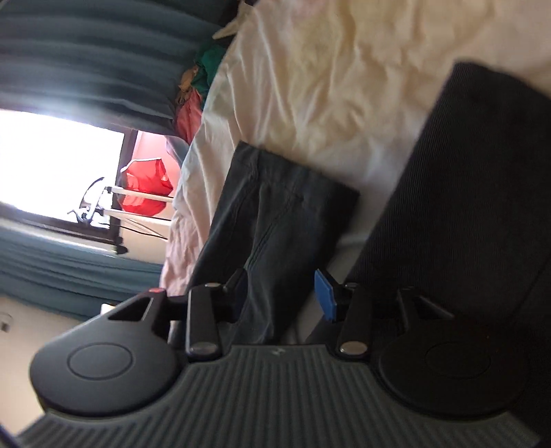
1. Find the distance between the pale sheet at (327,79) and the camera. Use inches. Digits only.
9.8
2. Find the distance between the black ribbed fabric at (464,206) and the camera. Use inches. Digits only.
4.3
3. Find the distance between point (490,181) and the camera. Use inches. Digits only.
3.8
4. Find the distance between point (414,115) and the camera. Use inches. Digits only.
6.2
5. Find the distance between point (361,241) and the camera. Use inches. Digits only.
6.5
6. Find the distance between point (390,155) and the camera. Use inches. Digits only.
6.5
